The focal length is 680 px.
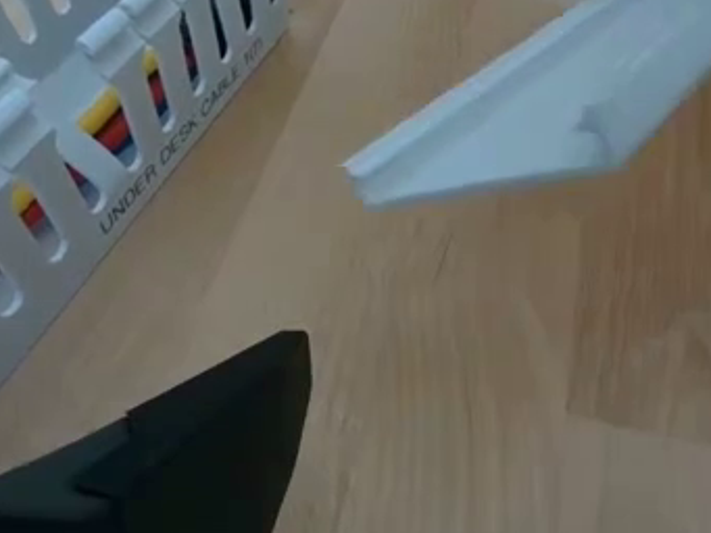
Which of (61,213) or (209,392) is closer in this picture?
(209,392)

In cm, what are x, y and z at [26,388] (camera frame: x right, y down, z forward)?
(-6.7, 2.5, 15.4)

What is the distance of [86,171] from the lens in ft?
0.52

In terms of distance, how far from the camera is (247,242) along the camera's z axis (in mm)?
173

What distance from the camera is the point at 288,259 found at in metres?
0.17

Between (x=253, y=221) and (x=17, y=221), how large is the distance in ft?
0.17

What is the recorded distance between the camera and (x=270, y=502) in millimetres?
94

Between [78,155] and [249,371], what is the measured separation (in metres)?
0.09

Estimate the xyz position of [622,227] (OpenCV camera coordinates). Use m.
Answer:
(0.072, -0.010, 0.173)

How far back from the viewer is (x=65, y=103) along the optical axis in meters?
0.20

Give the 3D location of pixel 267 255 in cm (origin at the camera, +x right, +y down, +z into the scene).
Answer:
(-2.1, -0.3, 17.1)

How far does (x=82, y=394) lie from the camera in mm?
152

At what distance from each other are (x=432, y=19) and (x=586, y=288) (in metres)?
0.11

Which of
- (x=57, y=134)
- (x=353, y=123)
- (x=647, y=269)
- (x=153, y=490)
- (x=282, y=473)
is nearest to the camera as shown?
(x=153, y=490)

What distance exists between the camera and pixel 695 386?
0.15 meters

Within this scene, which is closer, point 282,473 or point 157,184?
point 282,473

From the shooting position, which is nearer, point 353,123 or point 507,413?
point 507,413

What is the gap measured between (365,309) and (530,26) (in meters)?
0.12

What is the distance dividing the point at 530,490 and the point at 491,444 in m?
0.01

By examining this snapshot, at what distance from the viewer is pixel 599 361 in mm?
152

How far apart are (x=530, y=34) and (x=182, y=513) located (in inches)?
7.67

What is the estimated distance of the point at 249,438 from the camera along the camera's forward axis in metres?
0.09

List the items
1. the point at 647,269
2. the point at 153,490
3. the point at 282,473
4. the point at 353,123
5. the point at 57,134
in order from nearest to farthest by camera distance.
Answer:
the point at 153,490
the point at 282,473
the point at 57,134
the point at 647,269
the point at 353,123
